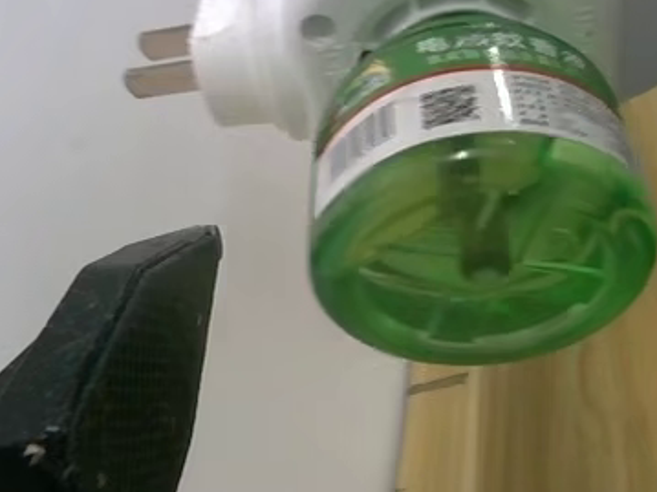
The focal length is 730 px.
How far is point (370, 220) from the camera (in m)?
0.093
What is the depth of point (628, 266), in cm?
10.3
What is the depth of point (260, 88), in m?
0.121
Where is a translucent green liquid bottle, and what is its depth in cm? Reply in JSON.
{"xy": [441, 158], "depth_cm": 8.8}
